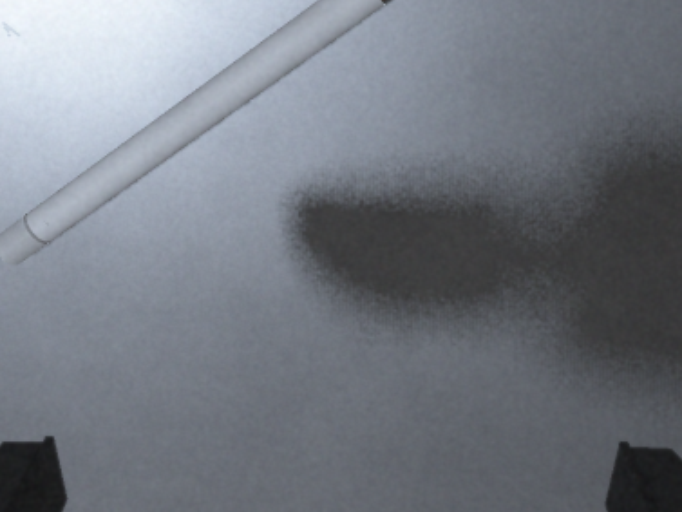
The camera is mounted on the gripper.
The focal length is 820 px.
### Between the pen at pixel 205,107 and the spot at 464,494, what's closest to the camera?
It's the pen at pixel 205,107.

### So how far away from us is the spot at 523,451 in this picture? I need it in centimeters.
I'd estimate 24.8 centimeters.

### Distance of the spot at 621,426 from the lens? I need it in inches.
It's 9.6 inches away.

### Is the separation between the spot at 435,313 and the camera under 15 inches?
Yes

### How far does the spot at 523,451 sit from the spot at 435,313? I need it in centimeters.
roughly 5.8 centimeters

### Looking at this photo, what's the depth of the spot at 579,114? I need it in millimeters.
197 millimeters or so.

